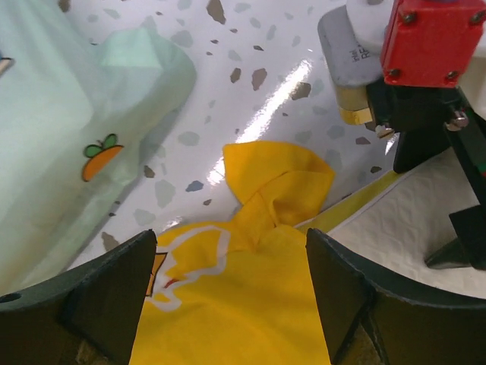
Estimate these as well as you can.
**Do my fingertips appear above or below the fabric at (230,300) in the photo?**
Above

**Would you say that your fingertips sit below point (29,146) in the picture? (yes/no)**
Yes

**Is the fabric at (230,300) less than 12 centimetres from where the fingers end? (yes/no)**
Yes

